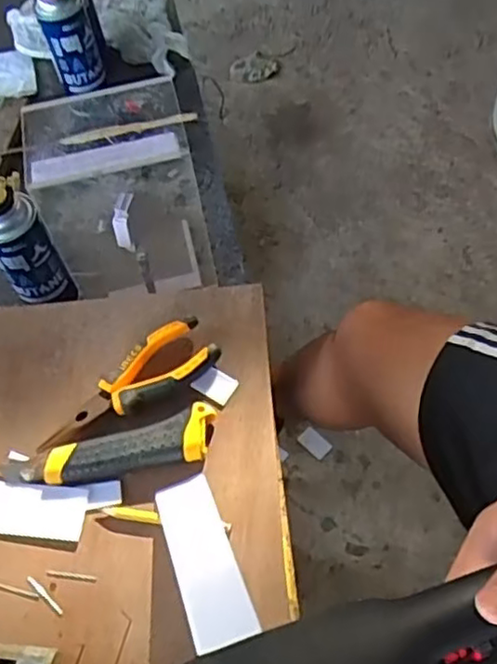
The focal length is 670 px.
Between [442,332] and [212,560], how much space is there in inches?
12.47

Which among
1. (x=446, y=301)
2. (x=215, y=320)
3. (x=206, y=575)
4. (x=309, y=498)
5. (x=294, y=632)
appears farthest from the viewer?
(x=446, y=301)

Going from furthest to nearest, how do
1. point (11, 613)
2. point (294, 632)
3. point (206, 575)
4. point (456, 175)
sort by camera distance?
point (456, 175) → point (11, 613) → point (206, 575) → point (294, 632)

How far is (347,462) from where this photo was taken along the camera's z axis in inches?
50.58

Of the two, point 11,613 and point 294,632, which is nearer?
point 294,632

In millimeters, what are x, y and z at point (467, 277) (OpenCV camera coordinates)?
(479, -118, 1471)

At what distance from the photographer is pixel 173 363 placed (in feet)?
1.840

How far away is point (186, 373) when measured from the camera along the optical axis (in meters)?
0.533

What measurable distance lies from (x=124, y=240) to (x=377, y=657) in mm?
467

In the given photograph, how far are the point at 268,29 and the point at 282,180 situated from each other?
499 millimetres

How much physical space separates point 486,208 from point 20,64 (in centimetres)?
104.8

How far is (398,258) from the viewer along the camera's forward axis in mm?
1520

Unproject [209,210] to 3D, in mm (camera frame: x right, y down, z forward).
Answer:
(-51, -159, 889)

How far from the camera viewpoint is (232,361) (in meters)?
0.559

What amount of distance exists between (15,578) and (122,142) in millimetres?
393

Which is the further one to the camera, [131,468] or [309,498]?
[309,498]

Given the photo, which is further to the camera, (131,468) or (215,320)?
(215,320)

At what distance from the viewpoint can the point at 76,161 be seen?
2.080 ft

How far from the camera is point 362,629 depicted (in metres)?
0.326

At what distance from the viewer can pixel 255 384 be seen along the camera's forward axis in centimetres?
54.8

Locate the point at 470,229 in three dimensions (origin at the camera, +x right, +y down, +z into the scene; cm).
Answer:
(50.5, -23.3, 153.4)

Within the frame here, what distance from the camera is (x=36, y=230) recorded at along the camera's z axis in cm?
70.6

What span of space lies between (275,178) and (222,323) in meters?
1.110
